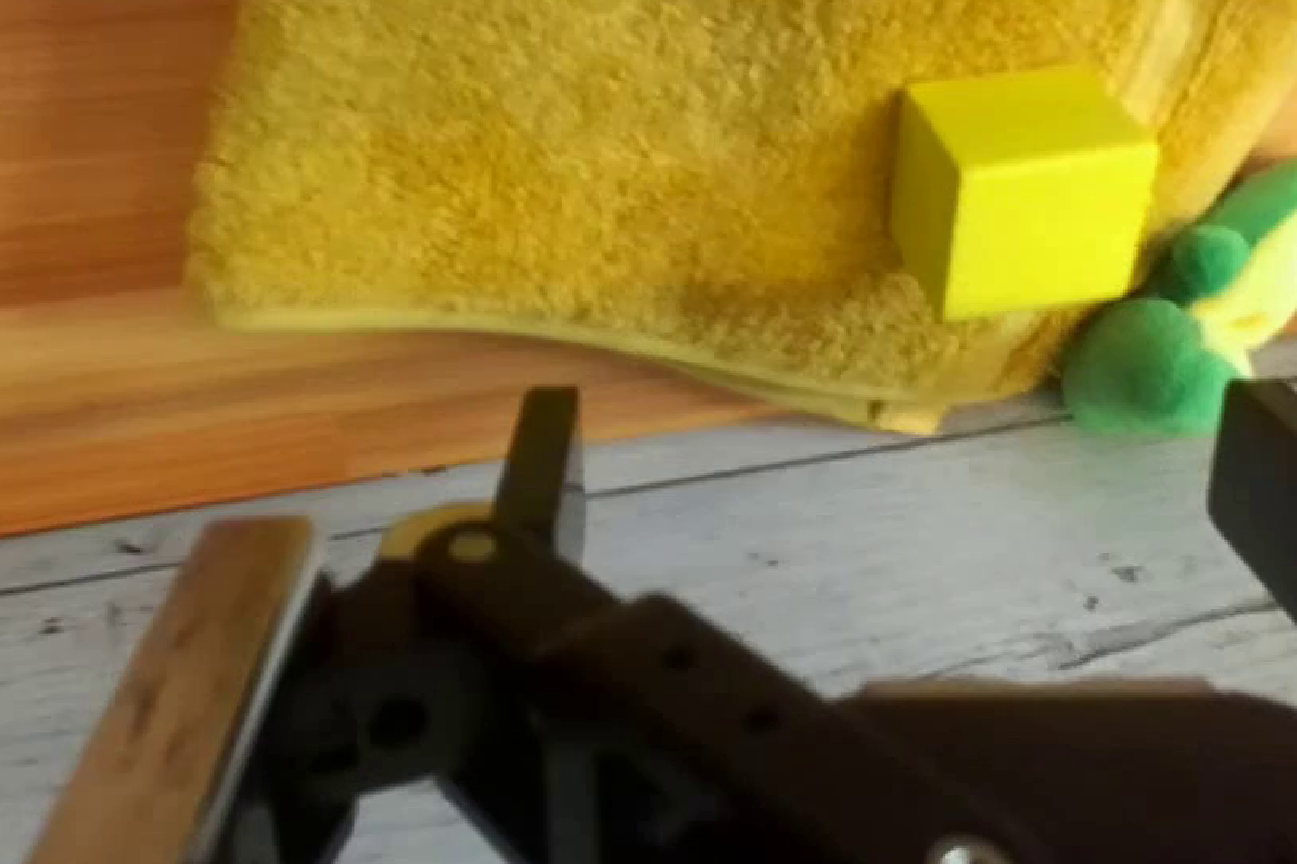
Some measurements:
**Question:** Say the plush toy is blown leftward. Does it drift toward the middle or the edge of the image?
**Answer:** The middle.

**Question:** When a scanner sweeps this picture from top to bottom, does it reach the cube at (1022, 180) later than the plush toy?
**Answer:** No.

